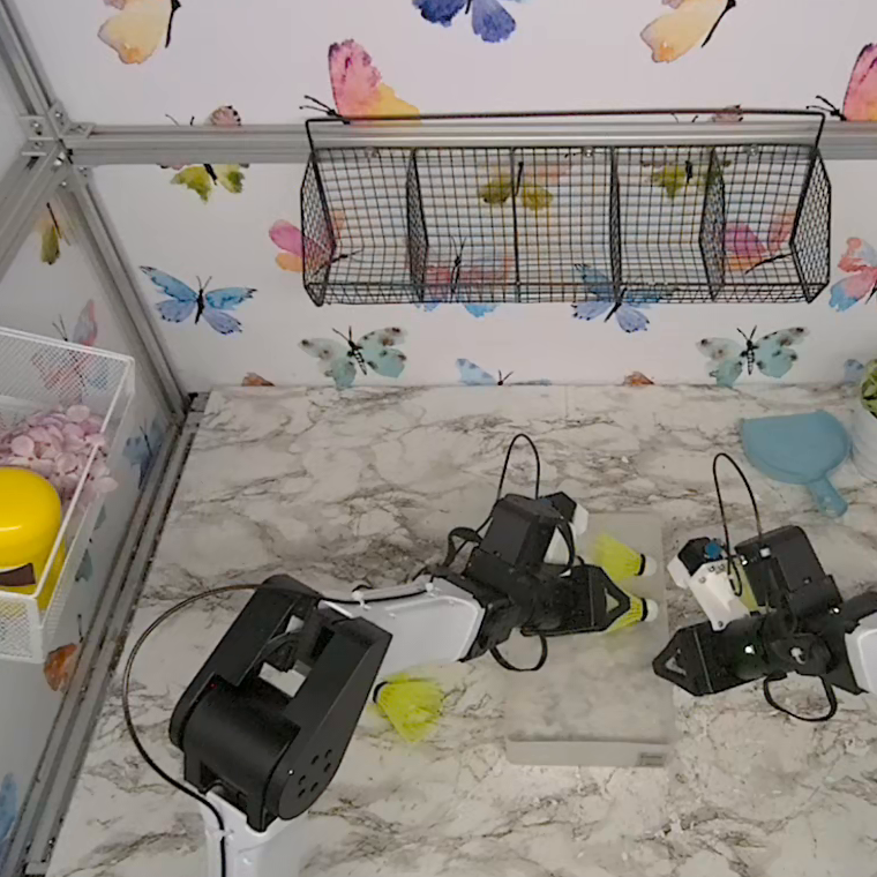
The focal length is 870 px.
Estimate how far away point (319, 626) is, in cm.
57.2
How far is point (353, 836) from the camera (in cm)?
85.7
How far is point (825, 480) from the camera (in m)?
1.115
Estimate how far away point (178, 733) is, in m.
0.532
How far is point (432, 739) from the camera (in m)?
0.923
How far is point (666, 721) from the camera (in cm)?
92.8
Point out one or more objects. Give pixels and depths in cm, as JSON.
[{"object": "yellow lidded jar", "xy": [6, 524], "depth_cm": 64.1}, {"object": "pink flower ball", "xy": [68, 446], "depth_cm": 70.5}]
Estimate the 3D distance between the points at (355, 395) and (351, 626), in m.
0.750
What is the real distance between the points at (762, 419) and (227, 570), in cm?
73.5
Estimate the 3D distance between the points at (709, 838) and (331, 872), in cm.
36.8
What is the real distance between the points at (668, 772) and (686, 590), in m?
0.195
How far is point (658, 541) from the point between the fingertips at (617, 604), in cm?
9.7
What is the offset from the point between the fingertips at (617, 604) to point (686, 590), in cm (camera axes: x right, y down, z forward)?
6.0, -2.7, -9.7
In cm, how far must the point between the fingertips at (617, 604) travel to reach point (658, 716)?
12.7
